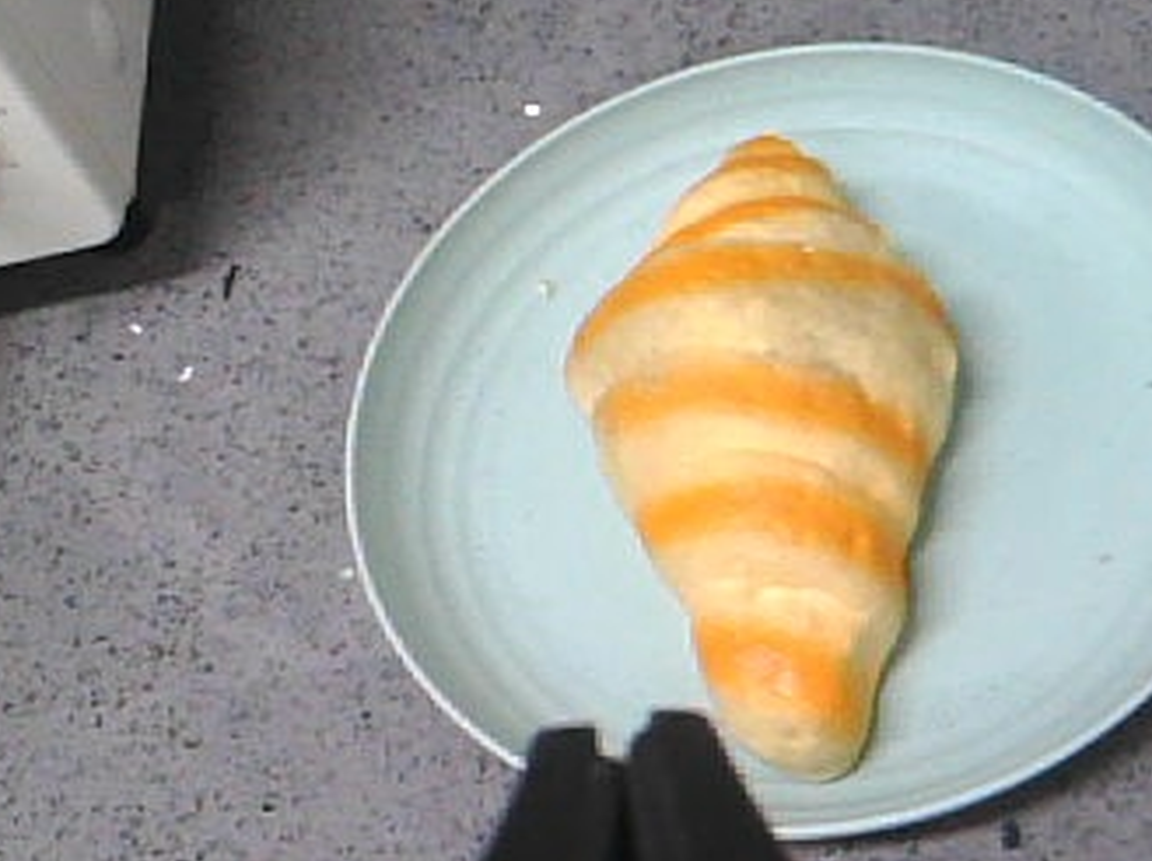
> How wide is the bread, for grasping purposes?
The real width of the bread is roughly 7.6 centimeters.
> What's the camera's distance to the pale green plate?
Relative to the camera, the pale green plate sits at a depth of 36.4 centimeters.
